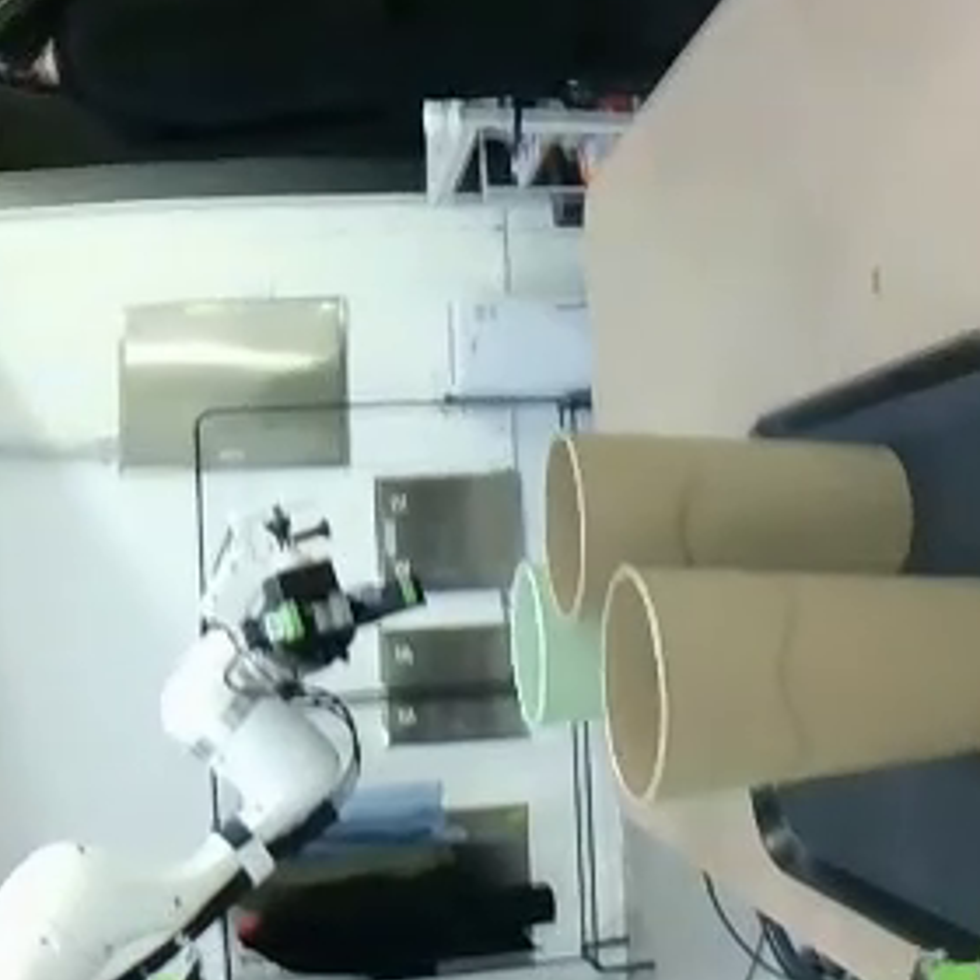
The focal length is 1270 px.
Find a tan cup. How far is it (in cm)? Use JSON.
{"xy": [743, 677], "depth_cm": 42.2}
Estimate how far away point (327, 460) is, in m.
4.28
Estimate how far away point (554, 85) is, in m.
2.36
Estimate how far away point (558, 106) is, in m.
3.08
